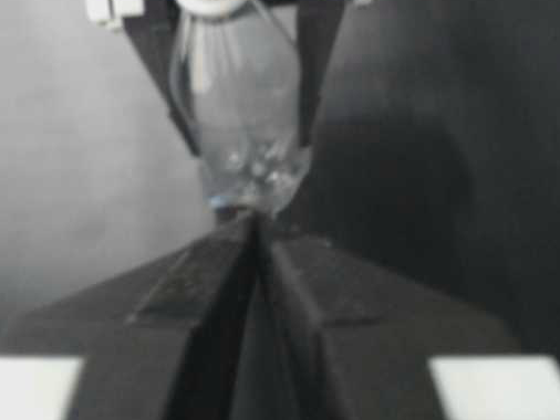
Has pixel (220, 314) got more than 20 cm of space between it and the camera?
No
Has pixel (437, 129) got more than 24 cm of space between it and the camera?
Yes
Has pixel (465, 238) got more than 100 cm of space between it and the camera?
No
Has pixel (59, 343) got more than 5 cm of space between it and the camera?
Yes
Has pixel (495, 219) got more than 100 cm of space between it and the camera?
No
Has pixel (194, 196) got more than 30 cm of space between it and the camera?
Yes
